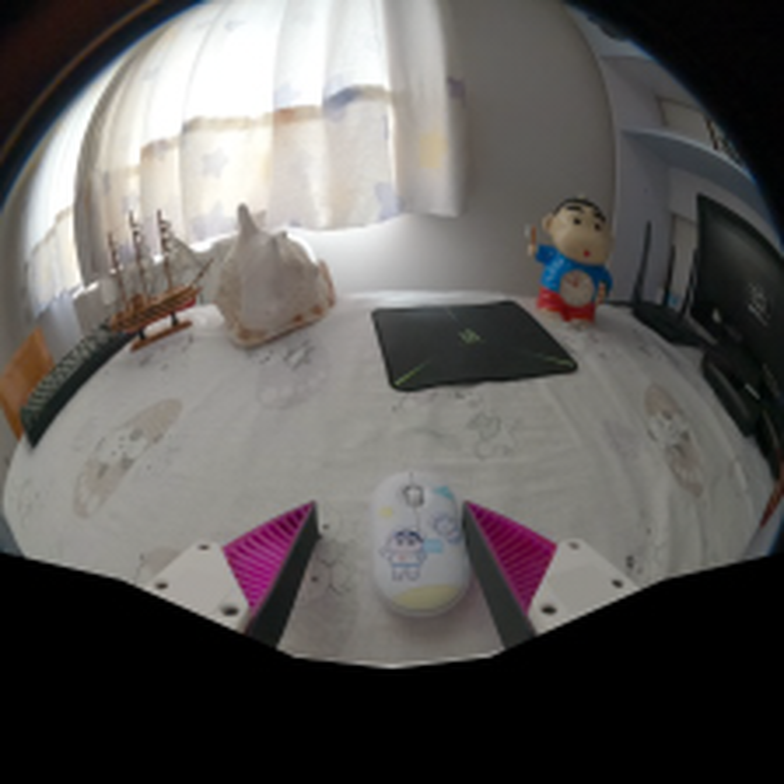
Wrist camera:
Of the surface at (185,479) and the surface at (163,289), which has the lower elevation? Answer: the surface at (185,479)
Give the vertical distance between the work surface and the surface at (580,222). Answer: 7.1 in
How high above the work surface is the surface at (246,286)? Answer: 3.1 in
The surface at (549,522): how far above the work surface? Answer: 0.0 in
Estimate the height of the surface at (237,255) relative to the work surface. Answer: 4.6 in
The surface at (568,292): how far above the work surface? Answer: 2.1 in
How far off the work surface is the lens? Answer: 7.7 in
